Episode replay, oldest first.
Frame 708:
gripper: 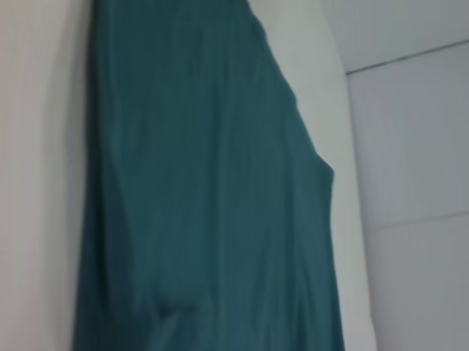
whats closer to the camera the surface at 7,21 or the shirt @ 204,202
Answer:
The surface at 7,21 is closest.
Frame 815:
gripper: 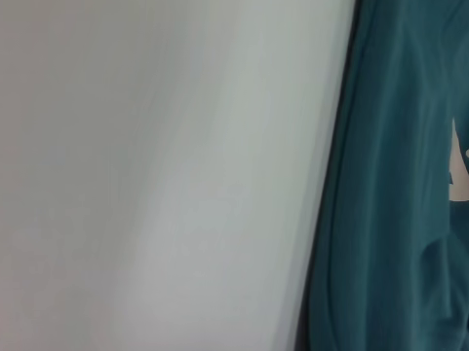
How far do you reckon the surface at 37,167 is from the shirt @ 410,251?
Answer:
152 millimeters or so.
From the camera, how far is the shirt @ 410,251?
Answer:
207 millimeters.
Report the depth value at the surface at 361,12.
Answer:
Depth: 197 millimeters.
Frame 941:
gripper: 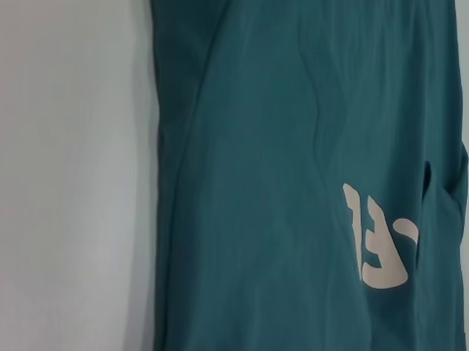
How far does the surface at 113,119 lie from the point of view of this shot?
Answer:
Depth: 159 millimeters.
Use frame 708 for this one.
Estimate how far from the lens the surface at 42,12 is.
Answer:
Depth: 269 millimeters.
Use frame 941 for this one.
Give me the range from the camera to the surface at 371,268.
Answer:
It's roughly 332 millimeters from the lens.
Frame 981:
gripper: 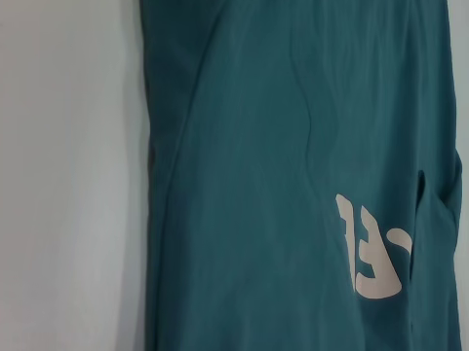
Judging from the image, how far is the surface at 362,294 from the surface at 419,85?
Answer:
About 199 millimeters, straight-line.
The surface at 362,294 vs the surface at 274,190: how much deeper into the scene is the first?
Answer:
96 millimeters behind.
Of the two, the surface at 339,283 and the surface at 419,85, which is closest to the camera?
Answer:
I'd say the surface at 339,283.
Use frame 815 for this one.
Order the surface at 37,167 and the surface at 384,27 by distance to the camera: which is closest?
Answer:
Pretty sure it's the surface at 37,167.
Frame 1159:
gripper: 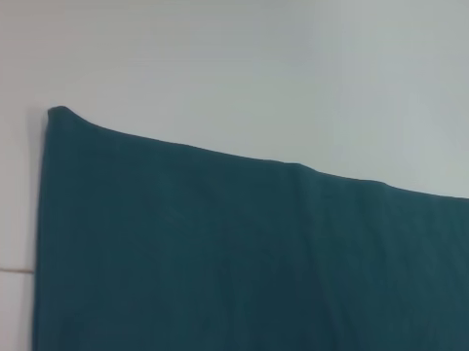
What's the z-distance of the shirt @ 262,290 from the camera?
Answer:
355 millimeters or so.
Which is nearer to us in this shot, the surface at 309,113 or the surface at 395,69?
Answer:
The nearer one is the surface at 309,113.
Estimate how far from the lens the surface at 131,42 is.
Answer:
The surface at 131,42 sits about 463 millimeters away.
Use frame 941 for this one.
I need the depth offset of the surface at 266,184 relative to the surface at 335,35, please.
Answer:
Around -94 millimeters, I think.
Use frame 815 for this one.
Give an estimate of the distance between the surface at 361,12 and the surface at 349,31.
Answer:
They're about 7 millimeters apart.
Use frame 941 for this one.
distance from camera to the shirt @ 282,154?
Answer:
The camera is 230 millimeters from the shirt @ 282,154.
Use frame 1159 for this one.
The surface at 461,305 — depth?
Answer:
The camera is 422 millimeters from the surface at 461,305.
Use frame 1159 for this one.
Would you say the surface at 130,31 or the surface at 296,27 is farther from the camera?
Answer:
Probably the surface at 296,27.
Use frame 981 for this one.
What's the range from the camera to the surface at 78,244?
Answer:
The camera is 148 millimeters from the surface at 78,244.
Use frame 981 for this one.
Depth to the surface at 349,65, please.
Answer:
Approximately 343 millimeters.
